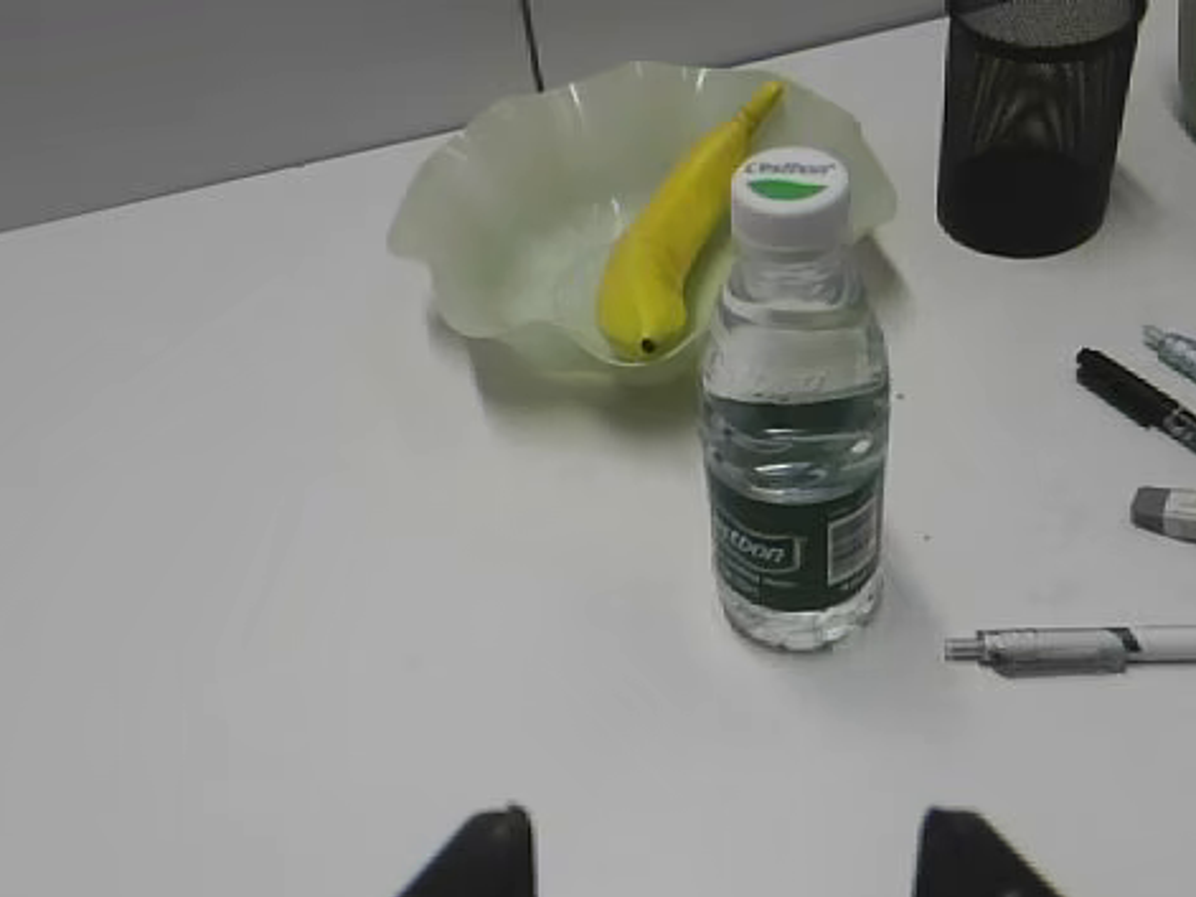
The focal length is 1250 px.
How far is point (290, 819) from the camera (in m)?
0.407
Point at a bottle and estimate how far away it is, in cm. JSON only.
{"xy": [798, 430], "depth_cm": 35.7}
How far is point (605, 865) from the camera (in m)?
0.385
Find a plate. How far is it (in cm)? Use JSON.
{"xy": [476, 217], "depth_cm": 57.2}
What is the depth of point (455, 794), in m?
0.407
